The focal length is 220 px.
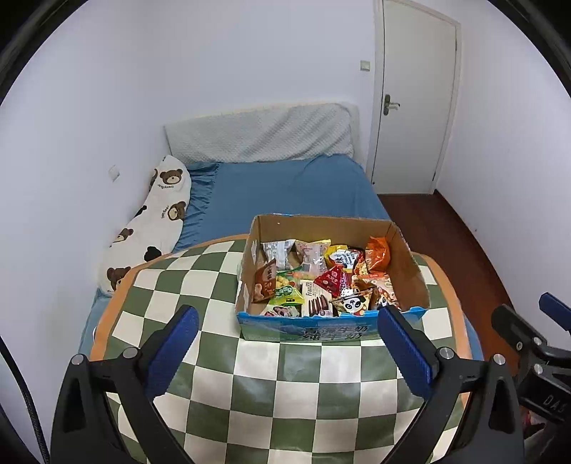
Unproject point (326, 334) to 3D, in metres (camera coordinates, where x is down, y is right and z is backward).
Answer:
(0.160, 0.069, -0.338)

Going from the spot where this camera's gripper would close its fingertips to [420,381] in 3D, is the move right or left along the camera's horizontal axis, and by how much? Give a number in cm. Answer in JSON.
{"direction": "right", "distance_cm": 5.1}

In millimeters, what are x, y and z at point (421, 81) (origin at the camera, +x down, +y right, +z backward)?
(-1220, 1062, -1133)

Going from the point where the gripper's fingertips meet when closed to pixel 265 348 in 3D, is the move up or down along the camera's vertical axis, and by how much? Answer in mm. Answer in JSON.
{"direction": "down", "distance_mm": 161}

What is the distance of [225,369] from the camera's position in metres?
0.331

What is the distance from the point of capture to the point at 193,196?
4.252 feet

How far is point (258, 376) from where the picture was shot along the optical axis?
1.074 feet

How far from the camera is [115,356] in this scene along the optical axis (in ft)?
1.014

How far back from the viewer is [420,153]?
162.5 centimetres

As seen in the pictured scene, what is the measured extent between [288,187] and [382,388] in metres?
1.169

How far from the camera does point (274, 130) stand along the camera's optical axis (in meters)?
1.439

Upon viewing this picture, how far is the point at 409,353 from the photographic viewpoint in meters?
0.070

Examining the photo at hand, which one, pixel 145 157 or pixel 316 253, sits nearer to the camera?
pixel 316 253

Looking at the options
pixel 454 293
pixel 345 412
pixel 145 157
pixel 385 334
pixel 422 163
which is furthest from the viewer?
pixel 422 163

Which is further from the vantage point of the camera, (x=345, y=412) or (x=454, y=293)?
(x=454, y=293)

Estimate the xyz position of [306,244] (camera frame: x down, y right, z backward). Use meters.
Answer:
(0.014, 0.046, -0.481)

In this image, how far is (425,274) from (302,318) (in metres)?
0.384

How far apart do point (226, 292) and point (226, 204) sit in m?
0.874

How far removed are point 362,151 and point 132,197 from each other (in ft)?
5.643

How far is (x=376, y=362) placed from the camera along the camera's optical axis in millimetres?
335

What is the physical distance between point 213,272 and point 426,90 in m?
1.930

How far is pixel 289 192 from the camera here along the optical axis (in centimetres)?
126.8

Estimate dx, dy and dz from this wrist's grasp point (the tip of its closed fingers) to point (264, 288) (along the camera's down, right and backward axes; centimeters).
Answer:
(6.2, -3.8, -28.3)

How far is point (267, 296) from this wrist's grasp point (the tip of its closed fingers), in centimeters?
28.4

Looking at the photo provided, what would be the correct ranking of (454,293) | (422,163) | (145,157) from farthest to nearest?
(422,163), (145,157), (454,293)

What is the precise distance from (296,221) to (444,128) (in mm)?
1925
